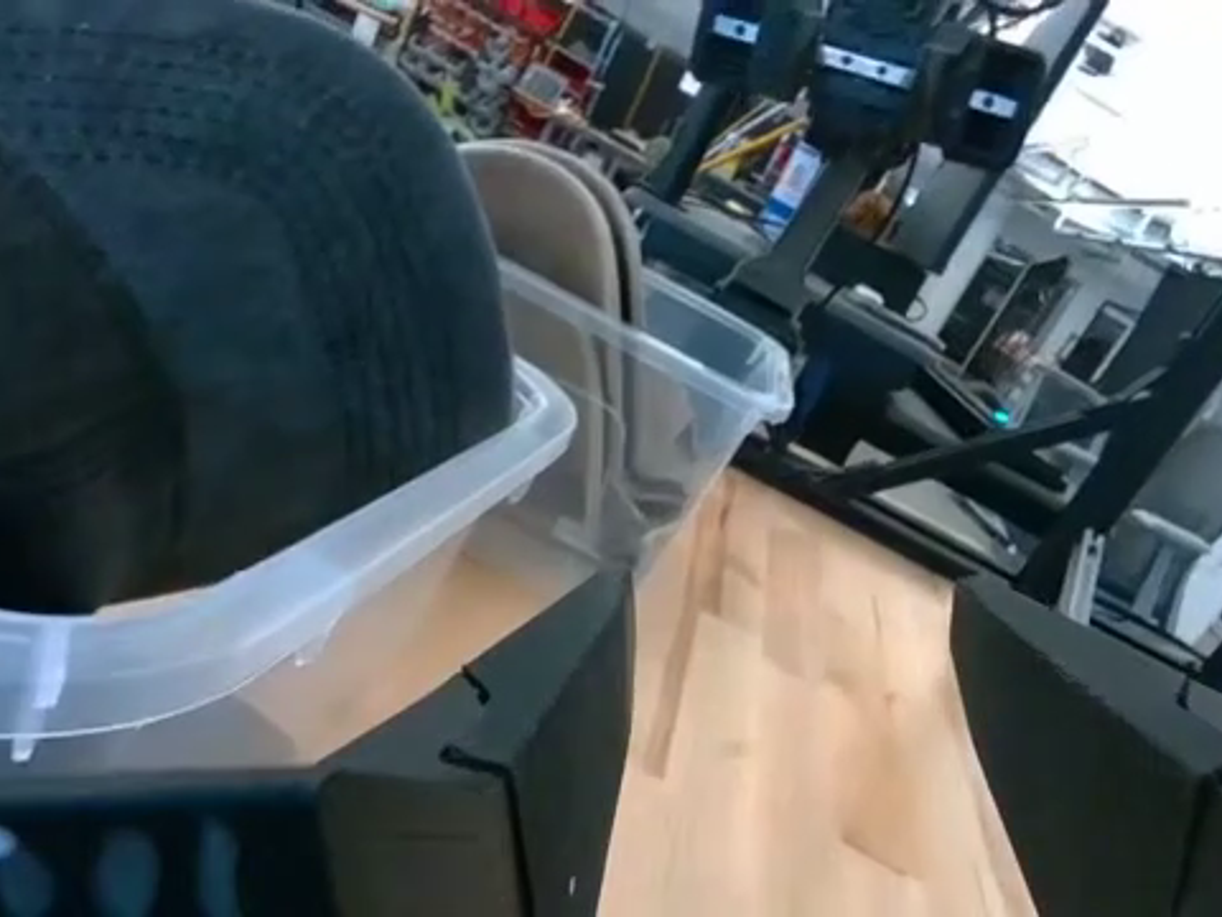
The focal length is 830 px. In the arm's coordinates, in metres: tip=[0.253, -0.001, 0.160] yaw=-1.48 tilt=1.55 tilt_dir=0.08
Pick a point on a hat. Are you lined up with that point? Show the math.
Hat: at (210, 340)
Spot straight below the gripper: below the image
Error right in the image: about -0.114 m
Error up in the image: about 0.073 m
Image right, in the arm's axes = (cos(yaw), sin(yaw)) = (cos(-1.48), sin(-1.48)) = (0.091, -0.996)
Image up, in the arm's axes = (-sin(yaw), cos(yaw)) = (0.996, 0.091)
Move = error right * image right + error up * image up = -0.114 * (0.091, -0.996) + 0.073 * (0.996, 0.091) = (0.062, 0.120) m
Target = tip + move = (0.253, -0.001) + (0.062, 0.120) = (0.315, 0.119) m
Length of the move = sqrt(0.062^2 + 0.120^2) = 0.135 m
Lined up (within 0.02 m)? 0.135 >= 0.02, so no
